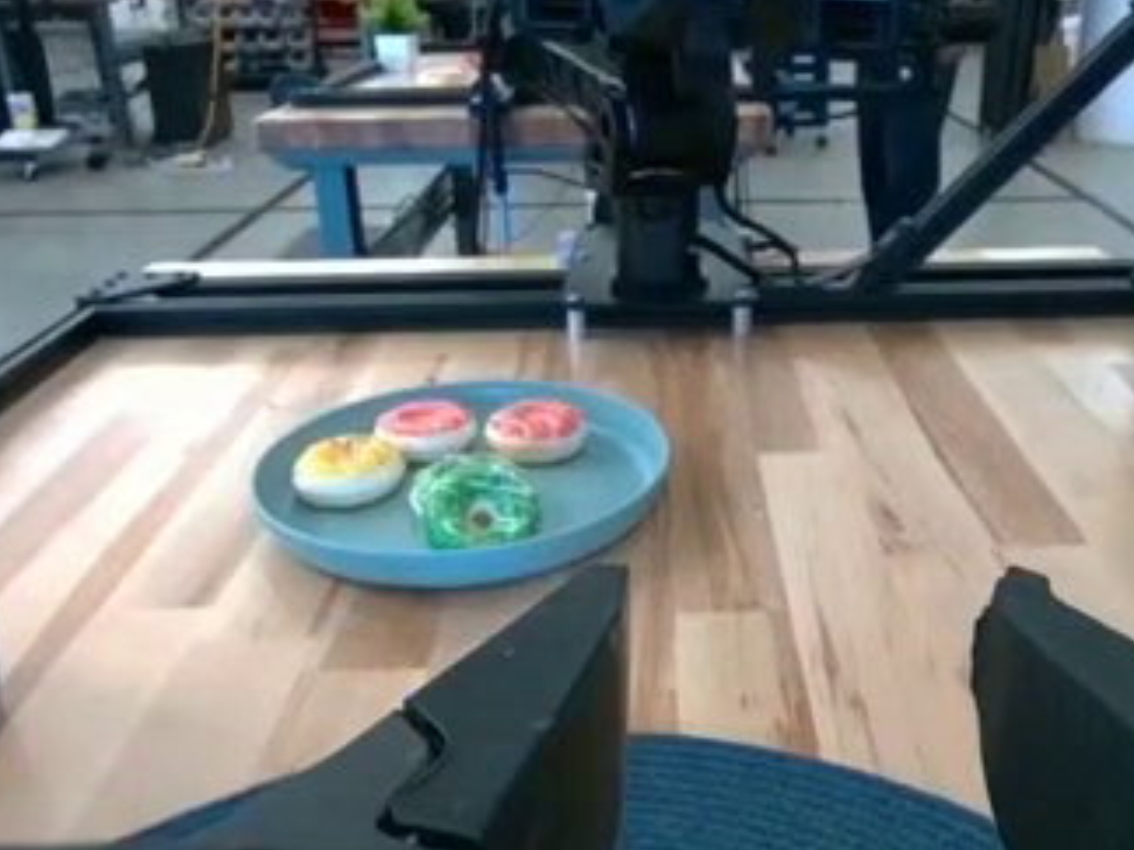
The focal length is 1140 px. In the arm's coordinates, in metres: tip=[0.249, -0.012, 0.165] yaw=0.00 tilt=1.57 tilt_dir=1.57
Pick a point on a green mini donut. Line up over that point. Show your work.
Green mini donut: pixel (474, 498)
Spot straight below the gripper: below the picture
Offset right in the picture ≈ -0.121 m
Offset up in the picture ≈ 0.358 m
Picture right, in the arm's axes = (cos(yaw), sin(yaw)) = (cos(0.00), sin(0.00)) = (1.000, 0.000)
Picture up, in the arm's axes = (-sin(yaw), cos(yaw)) = (0.000, 1.000)
Move = offset right × picture right + offset up × picture up = -0.121 × (1.000, 0.000) + 0.358 × (0.000, 1.000) = (-0.121, 0.358) m
Goal = tip + move = (0.249, -0.012) + (-0.121, 0.358) = (0.128, 0.346) m
Distance to move = √((-0.121)² + 0.358²) = 0.378 m
Lined up already (within 0.02 m)? 0.378 ≥ 0.02, so no
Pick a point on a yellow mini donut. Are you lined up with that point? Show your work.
Yellow mini donut: pixel (348, 470)
Spot straight below the gripper: below the picture
Offset right in the picture ≈ -0.185 m
Offset up in the picture ≈ 0.387 m
Picture right, in the arm's axes = (cos(yaw), sin(yaw)) = (cos(0.00), sin(0.00)) = (1.000, 0.000)
Picture up, in the arm's axes = (-sin(yaw), cos(yaw)) = (0.000, 1.000)
Move = offset right × picture right + offset up × picture up = -0.185 × (1.000, 0.000) + 0.387 × (0.000, 1.000) = (-0.185, 0.387) m
Goal = tip + move = (0.249, -0.012) + (-0.185, 0.387) = (0.064, 0.375) m
Distance to move = √((-0.185)² + 0.387²) = 0.429 m
Lined up (within 0.02 m)? 0.429 ≥ 0.02, so no
